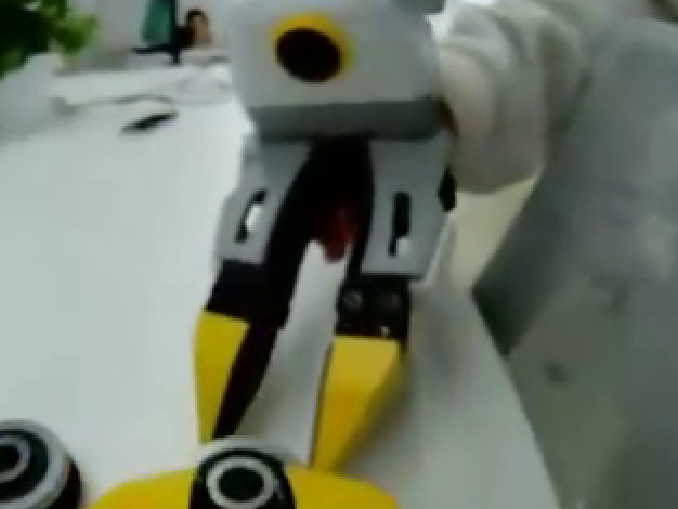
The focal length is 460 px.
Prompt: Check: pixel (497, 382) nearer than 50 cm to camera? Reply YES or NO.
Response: YES

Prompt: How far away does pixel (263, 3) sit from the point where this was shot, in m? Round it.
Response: Roughly 0.14 m.

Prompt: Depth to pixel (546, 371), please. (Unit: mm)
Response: Roughly 211 mm.

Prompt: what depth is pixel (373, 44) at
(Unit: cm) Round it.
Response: Maybe 14 cm.

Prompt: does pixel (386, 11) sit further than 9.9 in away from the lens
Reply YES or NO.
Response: NO

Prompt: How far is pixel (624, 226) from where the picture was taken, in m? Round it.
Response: I'd estimate 0.20 m.

